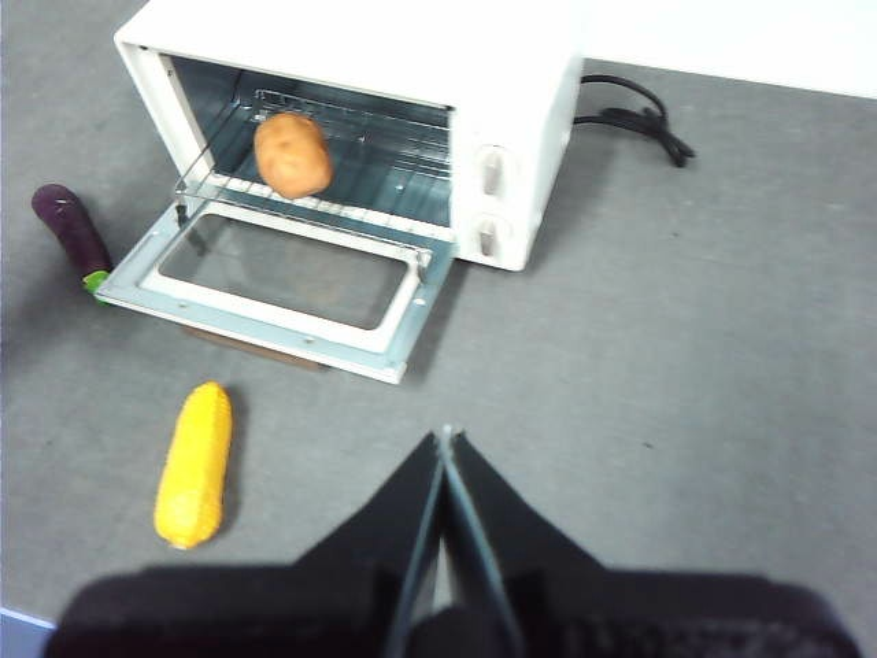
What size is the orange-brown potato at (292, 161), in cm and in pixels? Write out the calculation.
Real span: about 7.1 cm
Edges: (280, 114), (302, 195)
Span in the image = sqrt((302 - 280)^2 + (195 - 114)^2) = 84 px
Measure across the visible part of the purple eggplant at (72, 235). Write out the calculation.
Real span: about 3.3 cm
Edges: (61, 243), (90, 223)
Span in the image = sqrt((90 - 61)^2 + (243 - 223)^2) = 35 px
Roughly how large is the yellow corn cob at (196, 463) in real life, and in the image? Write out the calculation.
Real span: about 13.2 cm
Edges: (181, 548), (211, 382)
Span in the image = sqrt((211 - 181)^2 + (548 - 382)^2) = 169 px
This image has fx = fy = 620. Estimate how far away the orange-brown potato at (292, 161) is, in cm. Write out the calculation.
Distance from the camera = focal length * real span / span in the image = 620 * 7.1 / 84 = 52.4 cm
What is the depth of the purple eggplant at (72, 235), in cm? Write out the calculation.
Distance from the camera = focal length * real span / span in the image = 620 * 3.3 / 35 = 58.5 cm
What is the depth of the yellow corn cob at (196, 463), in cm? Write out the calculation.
Distance from the camera = focal length * real span / span in the image = 620 * 13.2 / 169 = 48.4 cm
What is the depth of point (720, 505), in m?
0.496
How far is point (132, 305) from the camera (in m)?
0.544
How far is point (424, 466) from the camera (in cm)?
10.9
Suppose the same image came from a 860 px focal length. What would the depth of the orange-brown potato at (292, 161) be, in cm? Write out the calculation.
Distance from the camera = focal length * real span / span in the image = 860 * 7.1 / 84 = 72.7 cm
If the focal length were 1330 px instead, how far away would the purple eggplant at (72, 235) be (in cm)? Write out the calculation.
Distance from the camera = focal length * real span / span in the image = 1330 * 3.3 / 35 = 125.4 cm
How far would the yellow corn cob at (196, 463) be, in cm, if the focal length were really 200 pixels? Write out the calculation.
Distance from the camera = focal length * real span / span in the image = 200 * 13.2 / 169 = 15.6 cm
